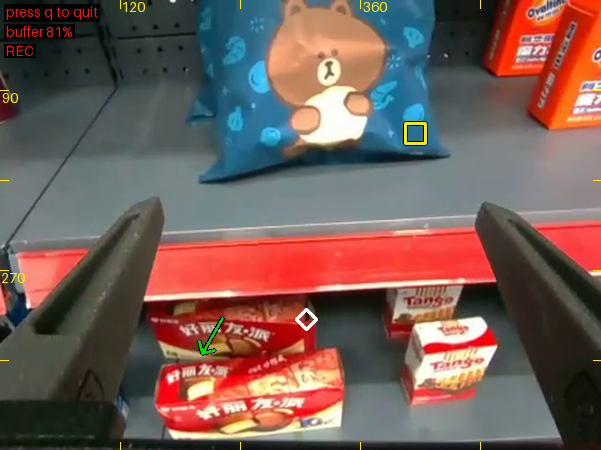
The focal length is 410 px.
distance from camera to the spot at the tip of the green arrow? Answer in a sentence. The depth is 0.655 meters.
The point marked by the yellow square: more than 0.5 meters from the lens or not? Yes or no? No
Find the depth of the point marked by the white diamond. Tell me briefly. 0.609 meters.
